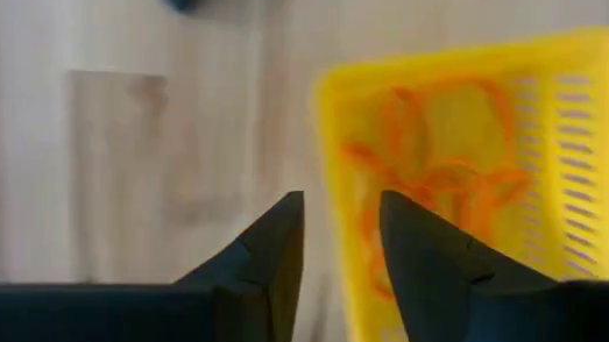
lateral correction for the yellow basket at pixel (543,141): right
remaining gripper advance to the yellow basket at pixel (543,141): 6.8 centimetres
